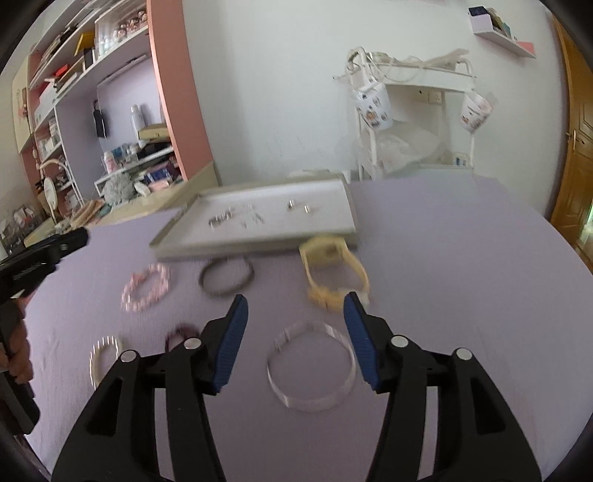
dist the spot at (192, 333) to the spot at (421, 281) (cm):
23.4
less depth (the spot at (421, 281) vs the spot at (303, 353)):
spot at (303, 353)
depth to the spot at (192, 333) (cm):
19.4
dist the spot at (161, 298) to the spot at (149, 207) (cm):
42.3
